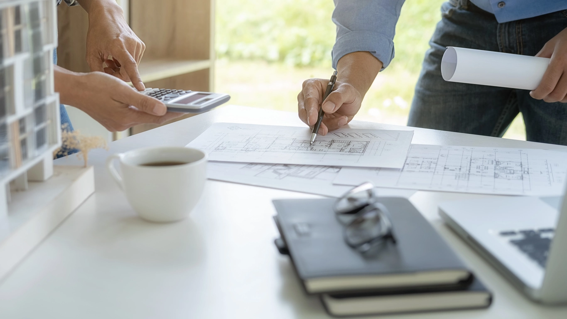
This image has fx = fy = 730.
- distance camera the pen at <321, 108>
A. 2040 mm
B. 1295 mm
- B
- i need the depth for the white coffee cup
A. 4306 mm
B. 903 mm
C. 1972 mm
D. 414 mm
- B
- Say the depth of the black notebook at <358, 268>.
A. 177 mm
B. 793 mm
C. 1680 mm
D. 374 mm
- B
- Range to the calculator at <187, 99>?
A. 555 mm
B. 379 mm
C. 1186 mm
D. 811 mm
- C
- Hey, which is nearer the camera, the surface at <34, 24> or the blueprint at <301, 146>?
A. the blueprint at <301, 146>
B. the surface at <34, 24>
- B
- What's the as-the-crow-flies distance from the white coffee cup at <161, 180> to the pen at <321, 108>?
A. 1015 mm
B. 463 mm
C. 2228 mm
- B
